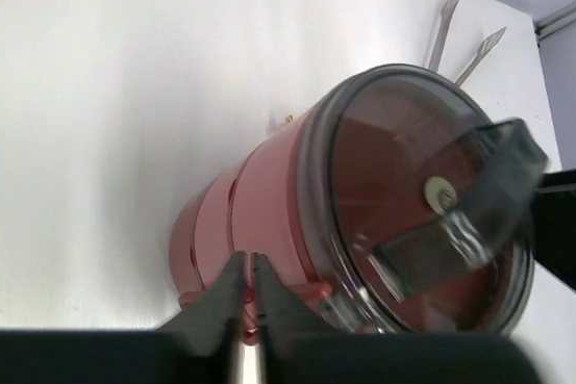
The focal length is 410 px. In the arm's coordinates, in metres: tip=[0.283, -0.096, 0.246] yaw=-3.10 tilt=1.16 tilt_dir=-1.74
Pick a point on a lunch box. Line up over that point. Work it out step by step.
Lunch box: pixel (255, 203)
Going straight down, the gripper lands at: (133, 291)
Offset right in the image ≈ 0.025 m
Offset up in the image ≈ 0.037 m
Image right, in the arm's axes = (cos(yaw), sin(yaw)) = (cos(-3.10), sin(-3.10)) = (-0.999, -0.042)
Image up, in the arm's axes = (-sin(yaw), cos(yaw)) = (0.042, -0.999)
Move = offset right · image right + offset up · image up = 0.025 · (-0.999, -0.042) + 0.037 · (0.042, -0.999) = (-0.023, -0.038) m
Target = tip + move = (0.283, -0.096) + (-0.023, -0.038) = (0.260, -0.134) m
Distance to move = √((-0.023)² + (-0.038)²) = 0.044 m
Lined up before moving (within 0.02 m)? 0.044 ≥ 0.02, so no
